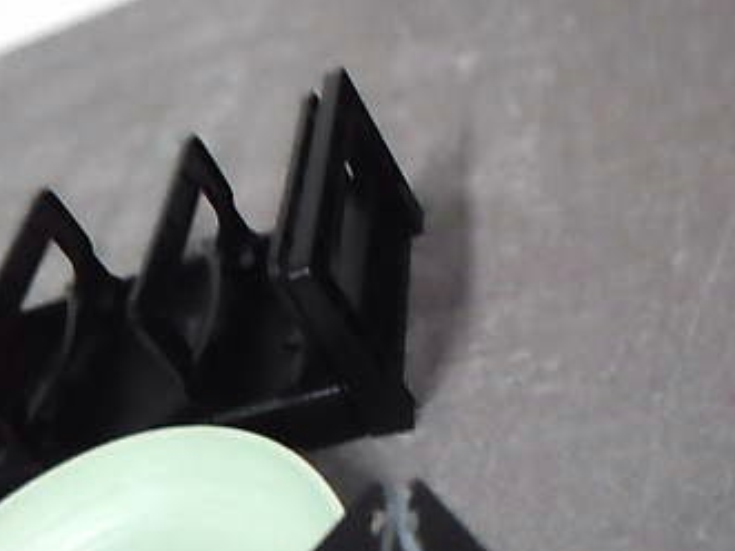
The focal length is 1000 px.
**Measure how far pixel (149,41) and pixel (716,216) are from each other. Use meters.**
around 0.478 meters

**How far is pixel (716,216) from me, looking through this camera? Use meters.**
around 0.350 meters

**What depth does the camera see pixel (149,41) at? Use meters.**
around 0.714 meters

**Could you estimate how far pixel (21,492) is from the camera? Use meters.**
around 0.366 meters

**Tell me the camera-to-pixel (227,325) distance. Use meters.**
around 0.410 meters

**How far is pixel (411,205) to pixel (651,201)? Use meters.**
around 0.101 meters

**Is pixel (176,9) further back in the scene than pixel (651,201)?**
yep

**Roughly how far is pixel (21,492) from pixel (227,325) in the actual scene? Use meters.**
around 0.100 meters

